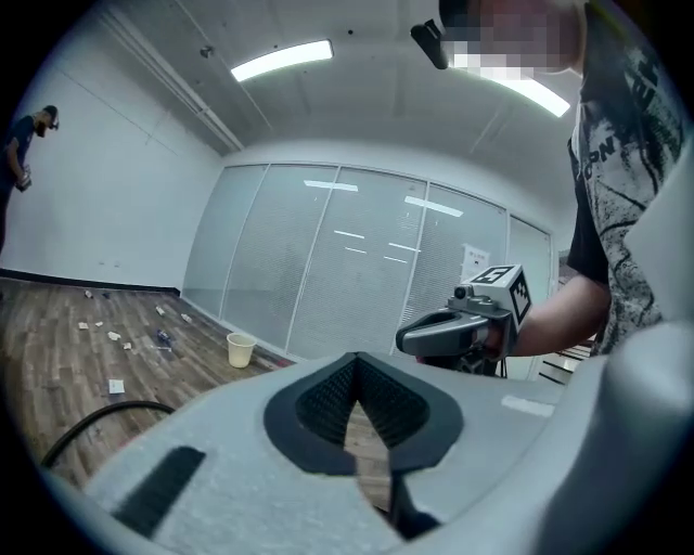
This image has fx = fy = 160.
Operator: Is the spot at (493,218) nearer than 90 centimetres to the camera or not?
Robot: No
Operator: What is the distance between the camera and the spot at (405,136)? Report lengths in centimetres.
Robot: The spot at (405,136) appears at a camera distance of 176.5 centimetres.
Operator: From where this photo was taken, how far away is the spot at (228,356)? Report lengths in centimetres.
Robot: The camera is separated from the spot at (228,356) by 125.4 centimetres.
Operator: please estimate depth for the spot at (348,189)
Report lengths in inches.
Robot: The spot at (348,189) appears at a camera distance of 70.2 inches.
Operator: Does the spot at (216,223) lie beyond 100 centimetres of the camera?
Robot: Yes
